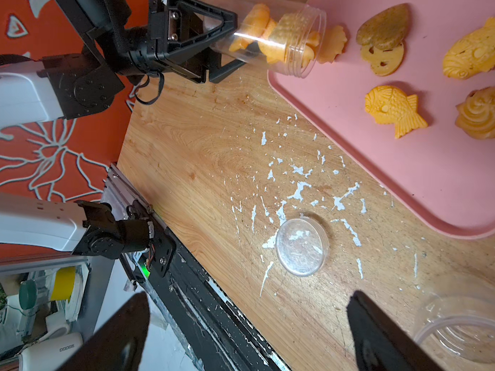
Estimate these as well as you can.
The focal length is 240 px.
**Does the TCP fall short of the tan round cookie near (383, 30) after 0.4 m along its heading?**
nope

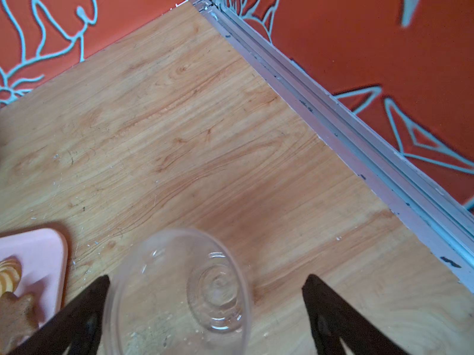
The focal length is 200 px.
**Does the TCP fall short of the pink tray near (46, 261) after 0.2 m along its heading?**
nope

